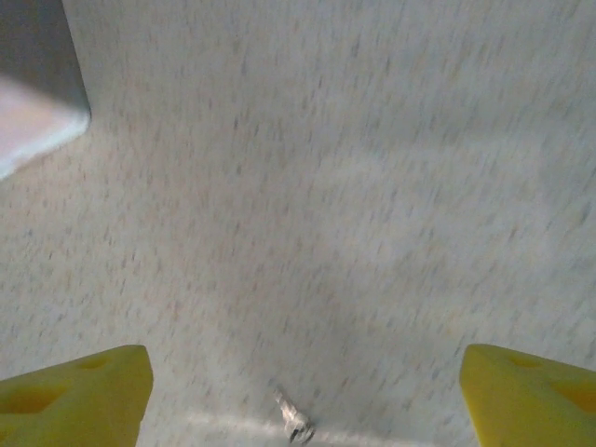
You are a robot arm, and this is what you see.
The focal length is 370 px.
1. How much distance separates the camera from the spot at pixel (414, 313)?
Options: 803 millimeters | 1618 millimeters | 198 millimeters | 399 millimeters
198 millimeters
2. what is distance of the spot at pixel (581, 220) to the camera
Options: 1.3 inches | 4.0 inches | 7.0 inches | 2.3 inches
7.0 inches
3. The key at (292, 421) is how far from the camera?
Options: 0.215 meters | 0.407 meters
0.215 meters
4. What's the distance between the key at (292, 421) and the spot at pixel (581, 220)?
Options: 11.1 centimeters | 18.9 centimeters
18.9 centimeters
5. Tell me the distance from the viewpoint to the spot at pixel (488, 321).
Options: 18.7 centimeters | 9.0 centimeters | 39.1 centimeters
18.7 centimeters
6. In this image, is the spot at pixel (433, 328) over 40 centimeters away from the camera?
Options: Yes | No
No
